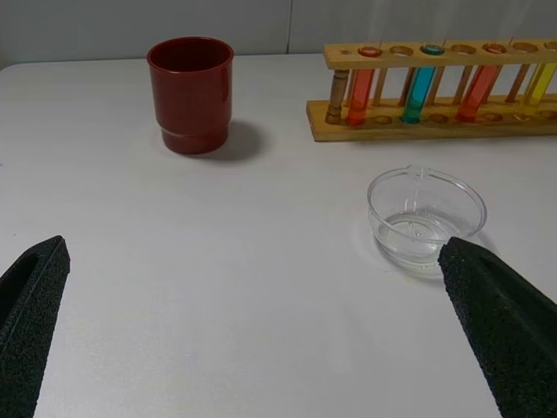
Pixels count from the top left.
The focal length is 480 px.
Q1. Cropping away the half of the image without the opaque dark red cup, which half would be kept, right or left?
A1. Left.

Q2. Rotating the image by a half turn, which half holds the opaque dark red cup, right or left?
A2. Right.

